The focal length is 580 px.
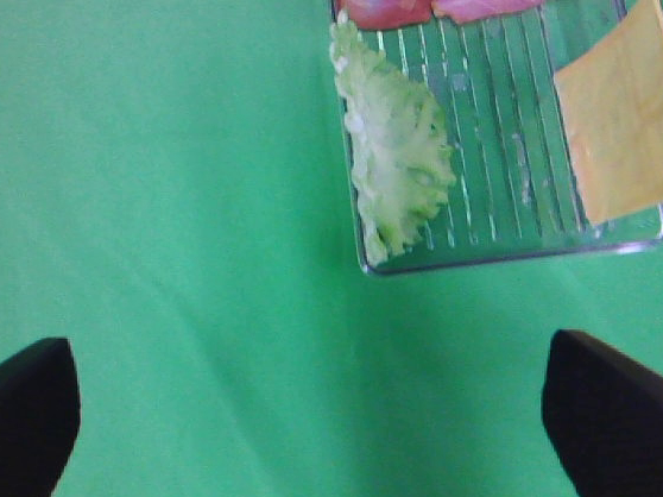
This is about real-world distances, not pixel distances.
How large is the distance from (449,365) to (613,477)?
7.57 inches

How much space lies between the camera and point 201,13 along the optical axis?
32.0 cm

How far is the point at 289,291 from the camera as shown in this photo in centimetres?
29.8

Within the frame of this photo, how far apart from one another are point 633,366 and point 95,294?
0.258 m

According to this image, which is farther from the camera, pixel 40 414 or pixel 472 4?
pixel 472 4

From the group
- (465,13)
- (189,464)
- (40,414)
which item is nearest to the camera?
(40,414)

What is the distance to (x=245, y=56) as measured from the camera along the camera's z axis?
0.317m

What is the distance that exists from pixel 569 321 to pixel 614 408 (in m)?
0.209

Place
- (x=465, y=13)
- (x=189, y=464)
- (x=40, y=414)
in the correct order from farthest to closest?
(x=465, y=13), (x=189, y=464), (x=40, y=414)

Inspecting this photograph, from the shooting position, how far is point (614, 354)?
0.109 meters

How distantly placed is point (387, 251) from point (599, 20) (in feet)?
0.508

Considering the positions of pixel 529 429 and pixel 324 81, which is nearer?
pixel 529 429

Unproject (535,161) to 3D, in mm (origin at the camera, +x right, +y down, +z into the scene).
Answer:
(105, -45, 307)

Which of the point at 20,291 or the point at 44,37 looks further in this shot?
the point at 44,37

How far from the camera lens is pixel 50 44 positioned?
1.041 ft

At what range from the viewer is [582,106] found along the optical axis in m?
0.296

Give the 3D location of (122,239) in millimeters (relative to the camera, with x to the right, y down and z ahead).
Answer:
(-108, -5, 301)

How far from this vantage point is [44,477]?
107mm

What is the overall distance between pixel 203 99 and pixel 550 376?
0.246 m

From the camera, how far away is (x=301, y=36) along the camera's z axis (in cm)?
31.9

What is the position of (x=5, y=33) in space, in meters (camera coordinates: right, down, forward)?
(-0.182, -0.119, 0.318)

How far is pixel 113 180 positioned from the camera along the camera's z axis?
30.6cm

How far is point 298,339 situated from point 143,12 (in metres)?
0.200
